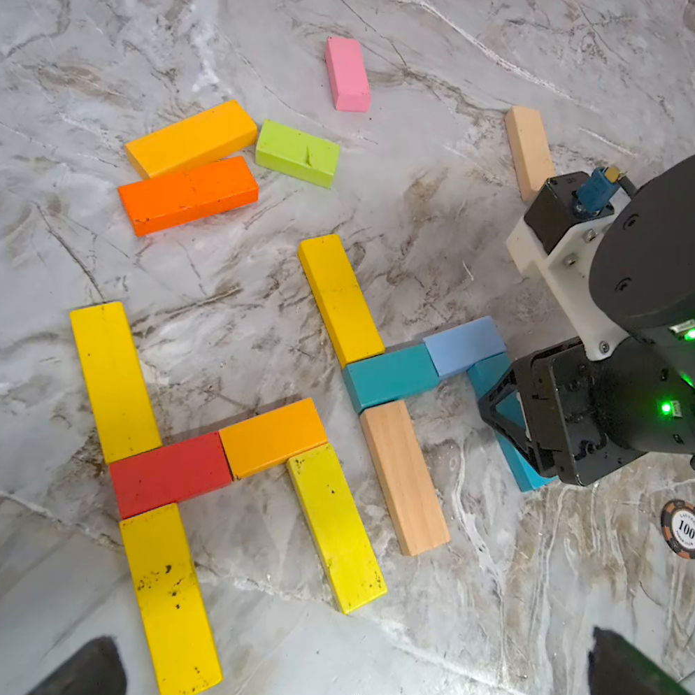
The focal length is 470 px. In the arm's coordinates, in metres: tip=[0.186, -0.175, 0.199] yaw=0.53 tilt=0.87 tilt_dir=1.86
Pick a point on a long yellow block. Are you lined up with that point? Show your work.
Long yellow block: at (187, 667)
Spot straight below the gripper: (264, 612)
Offset right in the picture ≈ -0.037 m
Offset up in the picture ≈ -0.022 m
Picture right, in the arm's axes = (cos(yaw), sin(yaw)) = (cos(0.53), sin(0.53)) = (0.863, 0.506)
Picture up, in the arm's axes = (-sin(yaw), cos(yaw)) = (-0.506, 0.863)
Move = offset right × picture right + offset up × picture up = -0.037 × (0.863, 0.506) + (-0.022) × (-0.506, 0.863) = (-0.021, -0.038) m
New position = tip + move = (0.186, -0.175) + (-0.021, -0.038) = (0.165, -0.213) m
Length of the move = √((-0.021)² + (-0.038)²) = 0.043 m
Lined up (within 0.02 m)? 0.043 ≥ 0.02, so no
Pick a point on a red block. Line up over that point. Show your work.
Red block: at (168, 475)
Spot straight below the gripper: (264, 612)
Offset right in the picture ≈ -0.058 m
Offset up in the picture ≈ 0.067 m
Picture right, in the arm's axes = (cos(yaw), sin(yaw)) = (cos(0.53), sin(0.53)) = (0.863, 0.506)
Picture up, in the arm's axes = (-sin(yaw), cos(yaw)) = (-0.506, 0.863)
Move = offset right × picture right + offset up × picture up = -0.058 × (0.863, 0.506) + 0.067 × (-0.506, 0.863) = (-0.084, 0.028) m
New position = tip + move = (0.186, -0.175) + (-0.084, 0.028) = (0.102, -0.147) m
Length of the move = √((-0.084)² + 0.028²) = 0.089 m
Lined up already (within 0.02 m)? 0.089 ≥ 0.02, so no
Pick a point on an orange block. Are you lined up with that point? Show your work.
Orange block: at (177, 198)
Spot straight below the gripper: (264, 612)
Offset right in the picture ≈ -0.075 m
Offset up in the picture ≈ 0.242 m
Picture right, in the arm's axes = (cos(yaw), sin(yaw)) = (cos(0.53), sin(0.53)) = (0.863, 0.506)
Picture up, in the arm's axes = (-sin(yaw), cos(yaw)) = (-0.506, 0.863)
Move = offset right × picture right + offset up × picture up = -0.075 × (0.863, 0.506) + 0.242 × (-0.506, 0.863) = (-0.187, 0.171) m
New position = tip + move = (0.186, -0.175) + (-0.187, 0.171) = (-0.001, -0.004) m
Length of the move = √((-0.187)² + 0.171²) = 0.253 m
Lined up (within 0.02 m)? 0.253 ≥ 0.02, so no
